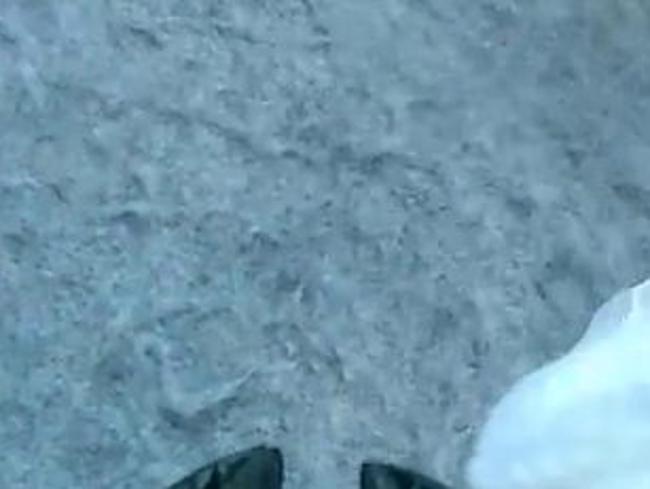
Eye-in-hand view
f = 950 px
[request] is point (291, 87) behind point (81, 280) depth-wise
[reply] Yep
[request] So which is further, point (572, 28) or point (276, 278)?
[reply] Point (572, 28)
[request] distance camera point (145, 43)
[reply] Roughly 244 mm
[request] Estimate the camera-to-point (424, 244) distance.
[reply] Roughly 239 mm
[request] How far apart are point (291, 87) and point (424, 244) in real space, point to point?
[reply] Roughly 54 mm
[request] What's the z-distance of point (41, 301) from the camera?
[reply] Roughly 203 mm
